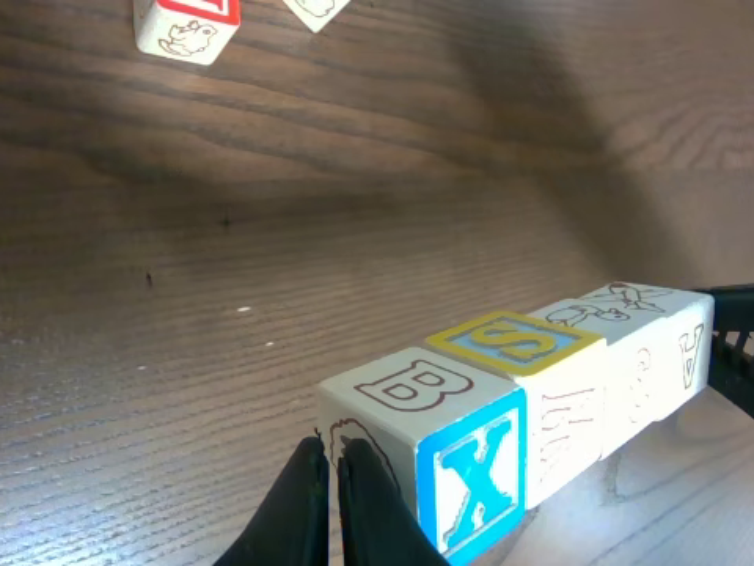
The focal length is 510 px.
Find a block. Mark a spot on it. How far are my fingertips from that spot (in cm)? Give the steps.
Where the fingertips would meet: pixel (331, 464), depth ≈ 9.5 cm
Block: pixel (435, 411), depth ≈ 9.0 cm
Ahead = object depth - fingertip depth = 9.0 - 9.5 = -0.5 cm
Right of the fingertips ≈ 1.8 cm
Down from the fingertips ≈ -1.1 cm
Total distance = sqrt(ahead^2 + right^2 + down^2) = sqrt((-0.5)^2 + 1.8^2 + (-1.1)^2) = 2.2 cm
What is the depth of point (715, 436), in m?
0.42
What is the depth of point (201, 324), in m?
0.19
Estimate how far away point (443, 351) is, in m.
0.11
